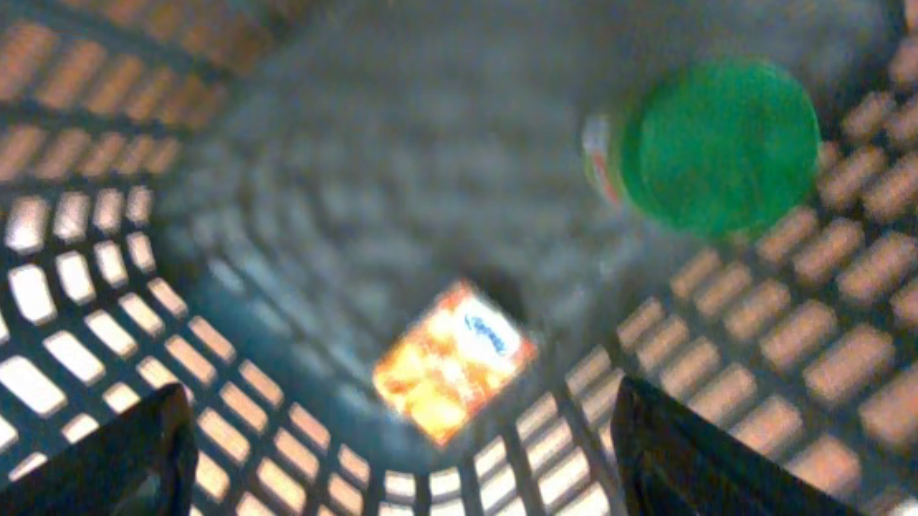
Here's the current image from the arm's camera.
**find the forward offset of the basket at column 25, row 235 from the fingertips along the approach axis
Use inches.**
4.5 in

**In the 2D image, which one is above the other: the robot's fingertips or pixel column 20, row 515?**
The robot's fingertips

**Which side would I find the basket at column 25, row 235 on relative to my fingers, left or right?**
Left

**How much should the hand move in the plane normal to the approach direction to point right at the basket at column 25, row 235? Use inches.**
Left by 5.9 in, down by 1.0 in

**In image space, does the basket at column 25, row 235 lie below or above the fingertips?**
Above

